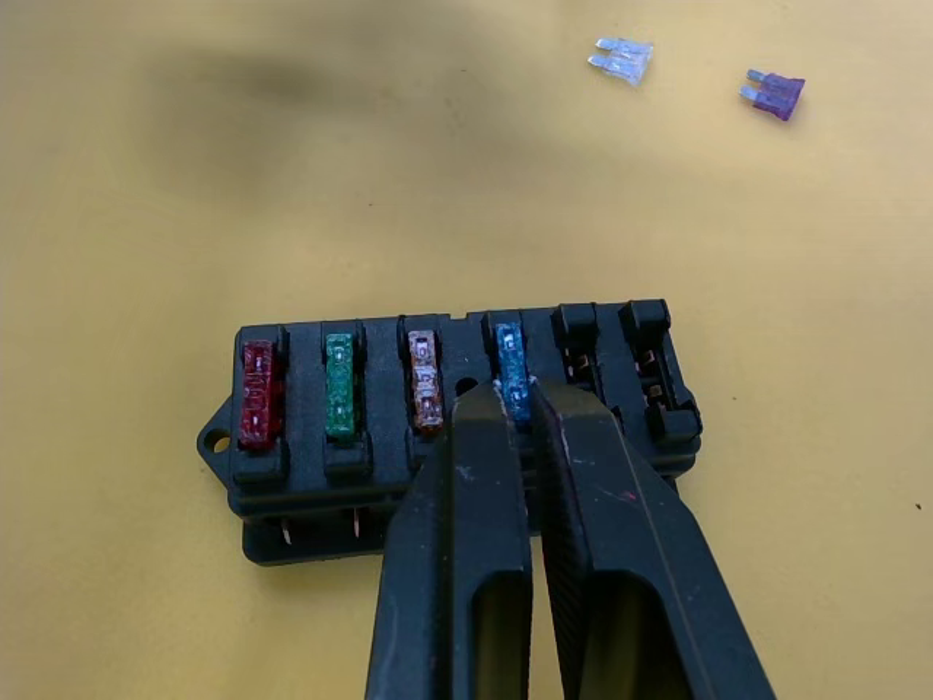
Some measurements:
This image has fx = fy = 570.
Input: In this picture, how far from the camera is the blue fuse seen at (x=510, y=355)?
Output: I'd say 11.4 centimeters.
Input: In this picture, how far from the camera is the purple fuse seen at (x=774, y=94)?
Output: I'd say 18.4 centimeters.
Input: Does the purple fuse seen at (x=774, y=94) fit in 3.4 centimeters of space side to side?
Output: yes
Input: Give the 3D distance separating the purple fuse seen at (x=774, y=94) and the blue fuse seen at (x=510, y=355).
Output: Looks like 14.3 centimeters.
